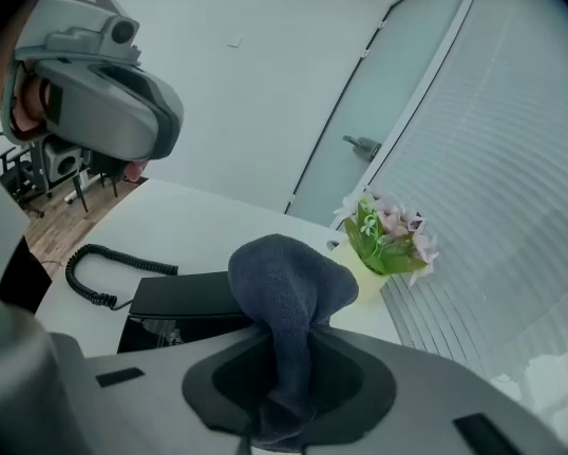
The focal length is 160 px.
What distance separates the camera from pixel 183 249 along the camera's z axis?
0.23m

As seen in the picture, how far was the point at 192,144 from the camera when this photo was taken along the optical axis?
4.194 feet

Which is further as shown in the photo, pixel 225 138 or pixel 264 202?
pixel 264 202

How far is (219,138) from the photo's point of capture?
4.159ft

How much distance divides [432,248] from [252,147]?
1.43 m

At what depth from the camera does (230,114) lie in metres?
1.16

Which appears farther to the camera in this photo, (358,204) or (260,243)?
(358,204)

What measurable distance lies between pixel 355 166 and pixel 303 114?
2.779ft

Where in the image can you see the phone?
(190, 296)

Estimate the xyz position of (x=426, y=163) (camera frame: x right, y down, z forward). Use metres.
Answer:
(0.361, -0.176, 0.316)

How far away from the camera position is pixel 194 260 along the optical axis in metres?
0.23

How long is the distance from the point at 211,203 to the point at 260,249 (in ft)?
0.98

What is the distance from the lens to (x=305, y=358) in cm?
8.0

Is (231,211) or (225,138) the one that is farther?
(225,138)

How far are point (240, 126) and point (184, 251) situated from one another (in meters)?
1.34

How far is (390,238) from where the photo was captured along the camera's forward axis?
241mm

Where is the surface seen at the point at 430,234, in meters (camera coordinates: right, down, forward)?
(0.317, 0.009, 0.272)

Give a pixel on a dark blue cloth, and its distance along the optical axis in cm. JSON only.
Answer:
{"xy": [288, 285], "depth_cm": 9.5}

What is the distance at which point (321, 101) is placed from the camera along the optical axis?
110.1cm
